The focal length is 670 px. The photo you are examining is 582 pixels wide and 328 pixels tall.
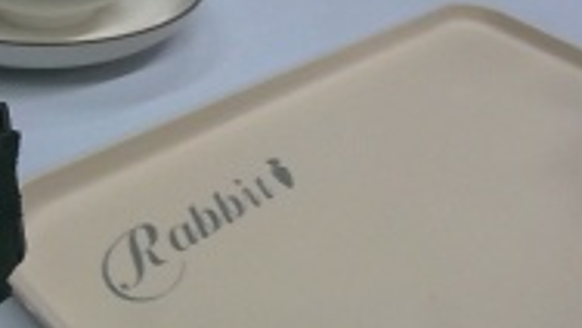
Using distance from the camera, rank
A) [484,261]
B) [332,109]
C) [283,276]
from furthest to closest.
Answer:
1. [332,109]
2. [484,261]
3. [283,276]

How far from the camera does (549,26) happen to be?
497 mm

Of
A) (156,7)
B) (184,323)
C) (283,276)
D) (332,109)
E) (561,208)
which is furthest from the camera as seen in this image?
(156,7)

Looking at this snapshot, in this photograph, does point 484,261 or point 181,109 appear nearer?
point 484,261

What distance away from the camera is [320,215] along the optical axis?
28.4cm

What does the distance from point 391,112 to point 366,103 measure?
0.046 ft

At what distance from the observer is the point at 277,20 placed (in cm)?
42.5

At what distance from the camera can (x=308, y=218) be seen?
0.920 feet

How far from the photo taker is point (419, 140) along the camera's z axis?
13.44 inches

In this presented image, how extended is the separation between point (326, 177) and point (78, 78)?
0.135 m

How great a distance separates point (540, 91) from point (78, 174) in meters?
0.279

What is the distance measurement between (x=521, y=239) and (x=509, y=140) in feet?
0.255

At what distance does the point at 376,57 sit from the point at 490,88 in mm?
71

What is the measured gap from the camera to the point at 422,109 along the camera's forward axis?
36.6 centimetres

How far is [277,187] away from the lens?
11.55 inches

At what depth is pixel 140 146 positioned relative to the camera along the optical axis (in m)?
0.287

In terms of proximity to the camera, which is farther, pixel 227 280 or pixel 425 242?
pixel 425 242

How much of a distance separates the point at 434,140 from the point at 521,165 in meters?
0.045

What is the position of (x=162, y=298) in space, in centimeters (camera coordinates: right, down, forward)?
(-4.4, 4.6, 23.3)

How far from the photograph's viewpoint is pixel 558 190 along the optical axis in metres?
0.330

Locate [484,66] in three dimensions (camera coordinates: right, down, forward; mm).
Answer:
(122, -62, 422)

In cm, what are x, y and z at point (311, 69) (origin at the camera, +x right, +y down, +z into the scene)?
(1.1, -5.2, 36.4)

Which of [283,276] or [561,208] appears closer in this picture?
[283,276]
